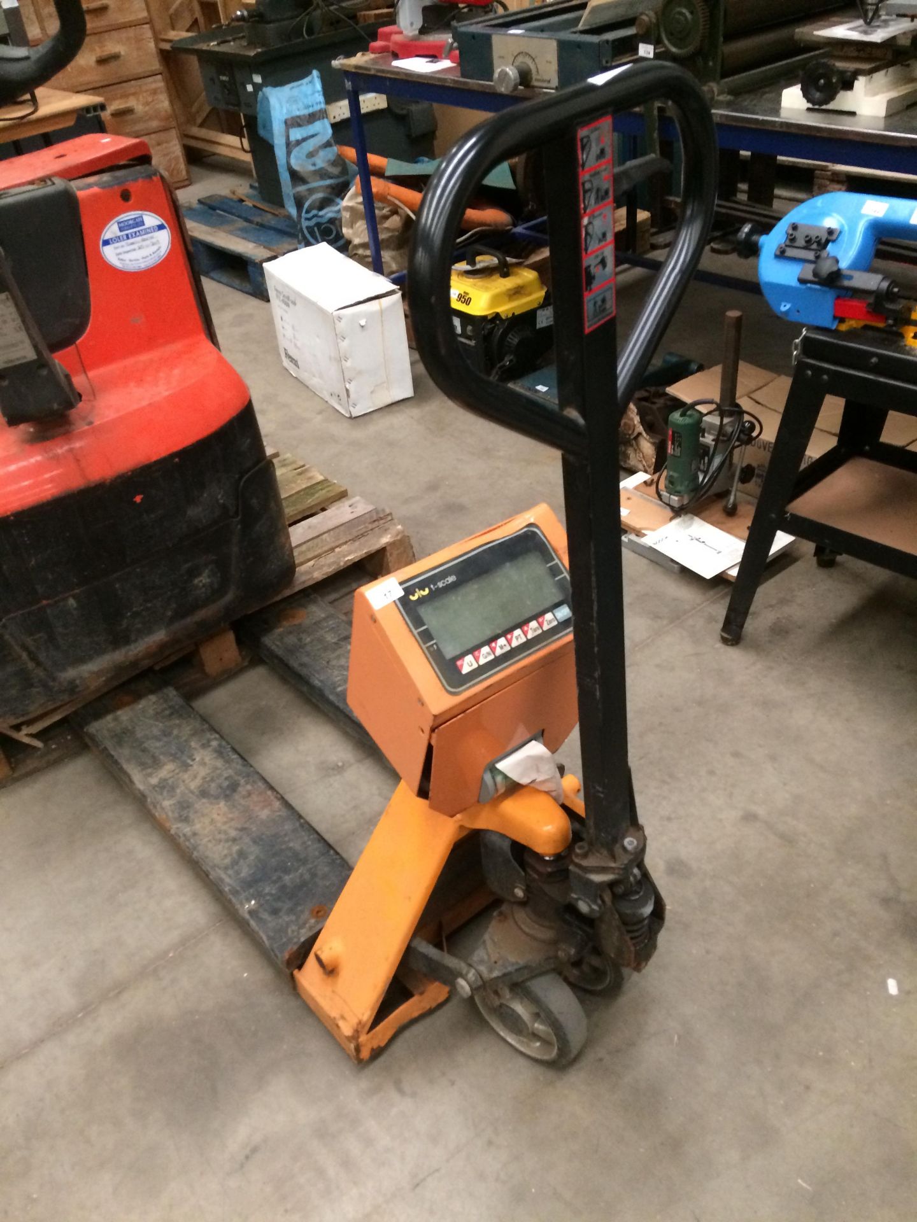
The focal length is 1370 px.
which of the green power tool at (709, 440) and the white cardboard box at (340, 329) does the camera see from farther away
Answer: It would be the white cardboard box.
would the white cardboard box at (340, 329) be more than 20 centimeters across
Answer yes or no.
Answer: yes
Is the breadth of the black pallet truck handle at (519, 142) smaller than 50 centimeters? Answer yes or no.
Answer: yes
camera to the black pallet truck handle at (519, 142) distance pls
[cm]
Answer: Its depth is about 134.8 centimeters.
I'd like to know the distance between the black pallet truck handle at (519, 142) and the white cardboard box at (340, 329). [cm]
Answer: The distance is about 205.7 centimeters.
